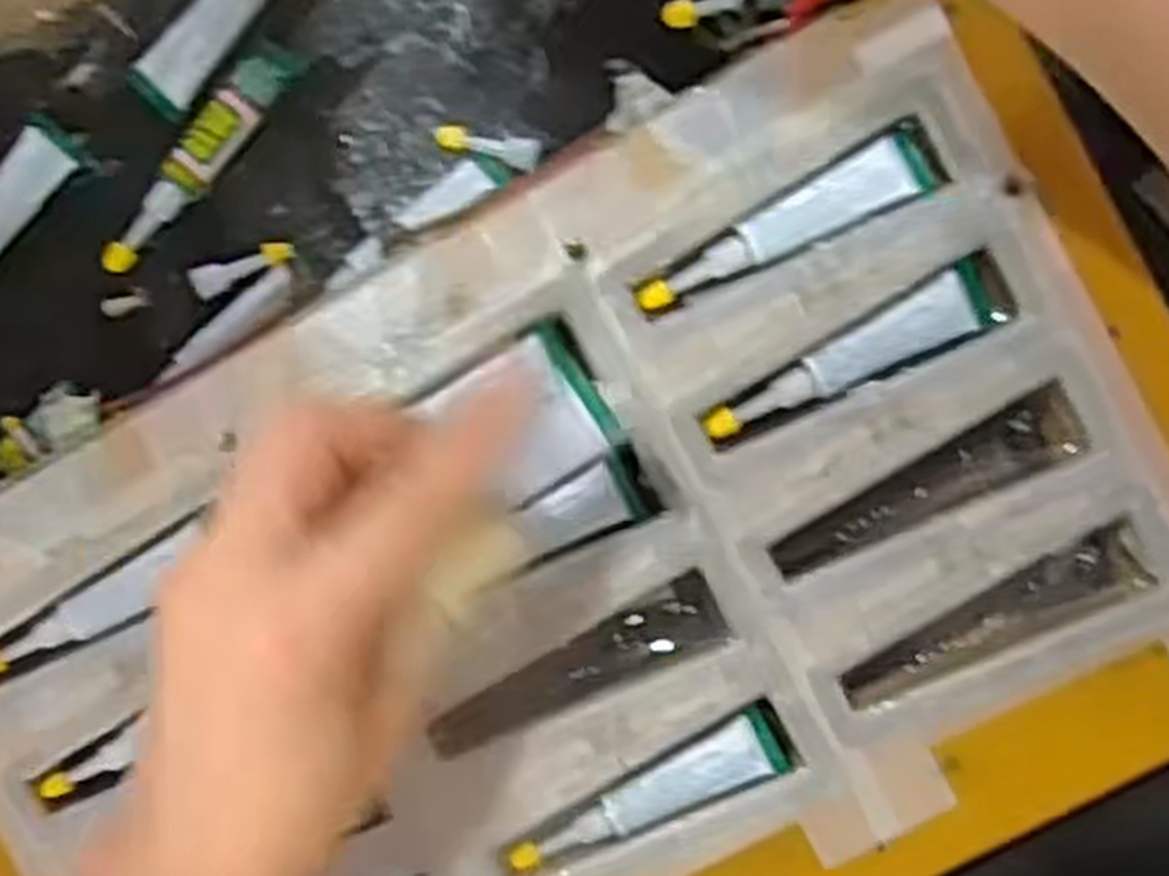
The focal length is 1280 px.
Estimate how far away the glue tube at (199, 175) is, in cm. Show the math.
Edge pixels: (281, 48), (106, 274)
Physical size ≈ 8.9 cm
Size in pixels = √((281 - 106)² + (274 - 48)²) = 286 px
Depth = focal length × physical size / size in pixels = 1280 × 8.9 / 286 = 39.8 cm
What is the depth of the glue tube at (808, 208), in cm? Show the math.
Edge pixels: (634, 301), (935, 150)
Physical size ≈ 9.4 cm
Size in pixels = √((935 - 634)² + (301 - 150)²) = 337 px
Depth = focal length × physical size / size in pixels = 1280 × 9.4 / 337 = 35.7 cm
